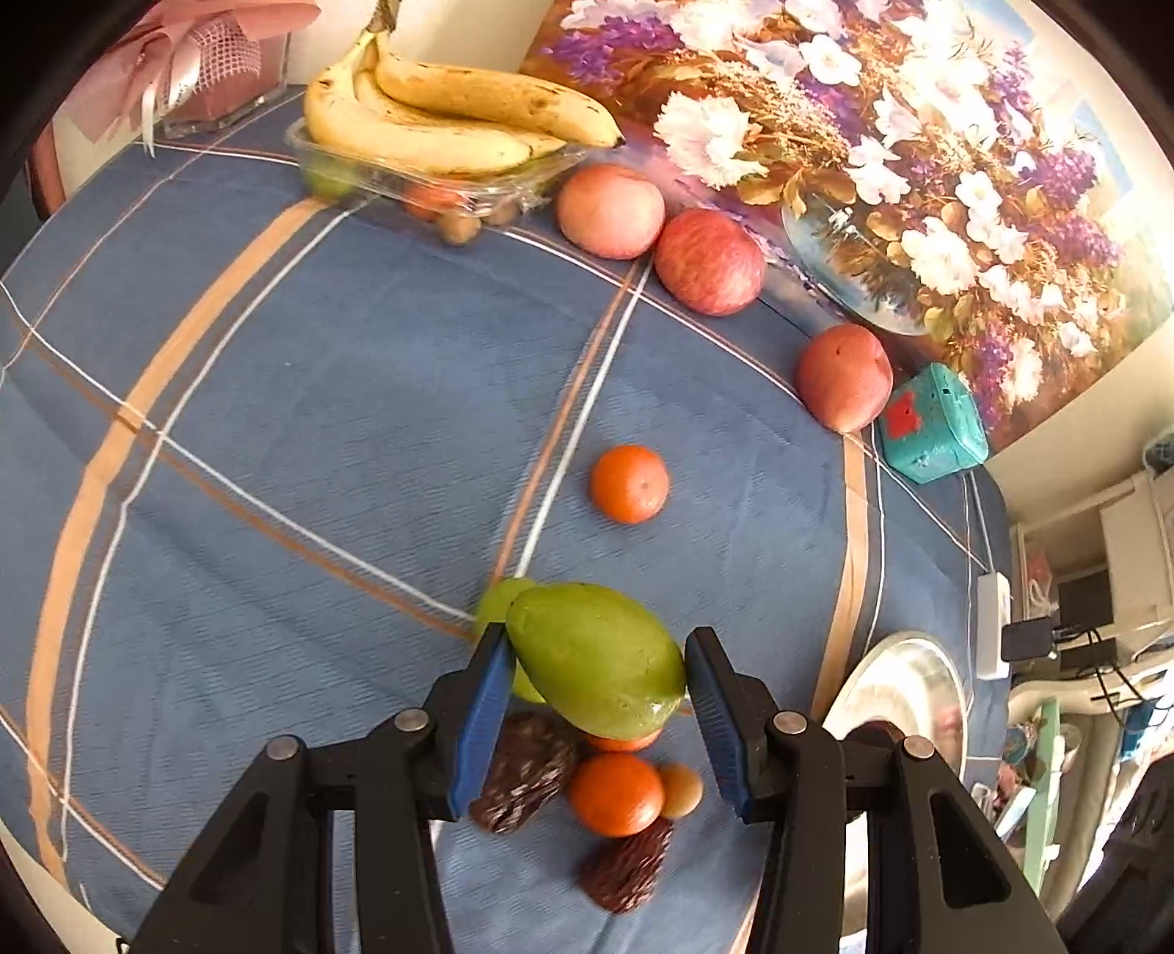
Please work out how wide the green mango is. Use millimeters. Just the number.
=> 34
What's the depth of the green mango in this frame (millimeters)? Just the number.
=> 98
